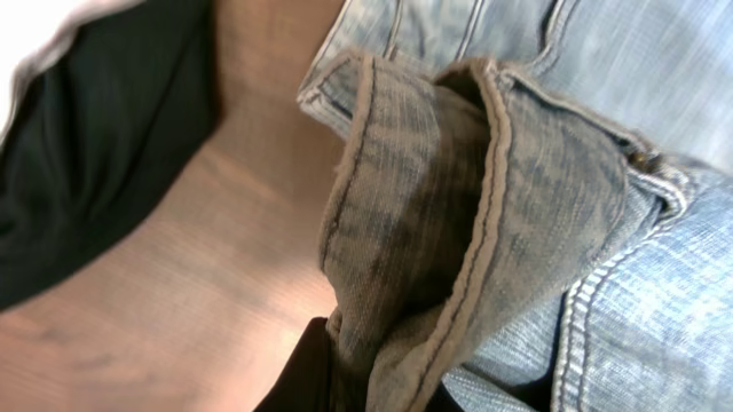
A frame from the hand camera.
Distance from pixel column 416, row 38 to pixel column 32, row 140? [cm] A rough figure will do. 19 cm
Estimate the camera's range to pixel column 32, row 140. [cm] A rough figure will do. 17 cm
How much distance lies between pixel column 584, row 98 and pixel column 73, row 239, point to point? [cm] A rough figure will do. 29 cm
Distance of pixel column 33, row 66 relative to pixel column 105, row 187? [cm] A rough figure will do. 6 cm
